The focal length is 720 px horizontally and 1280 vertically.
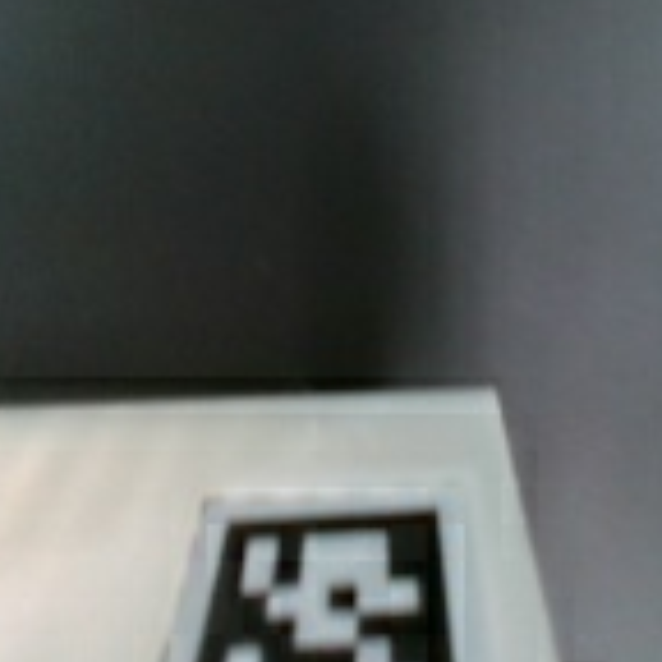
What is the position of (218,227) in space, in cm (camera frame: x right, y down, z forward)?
(-1.5, -0.8, 9.9)

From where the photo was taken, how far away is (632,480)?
10.1 cm

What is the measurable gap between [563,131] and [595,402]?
23 millimetres

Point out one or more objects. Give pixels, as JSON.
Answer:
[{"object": "tray", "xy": [337, 632]}]

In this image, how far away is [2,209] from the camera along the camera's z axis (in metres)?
0.101

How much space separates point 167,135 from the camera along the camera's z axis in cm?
9.7

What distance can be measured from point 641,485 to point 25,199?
0.088 metres

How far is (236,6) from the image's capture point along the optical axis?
0.306 feet

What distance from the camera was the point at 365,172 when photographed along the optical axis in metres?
0.096

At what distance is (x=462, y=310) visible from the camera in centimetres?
9.9

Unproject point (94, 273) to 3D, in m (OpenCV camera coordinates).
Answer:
(-0.032, -0.004, 0.102)

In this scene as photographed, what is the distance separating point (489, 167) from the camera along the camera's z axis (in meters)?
0.094

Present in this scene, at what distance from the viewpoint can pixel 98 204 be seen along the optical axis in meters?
0.100

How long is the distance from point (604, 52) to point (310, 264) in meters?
0.041
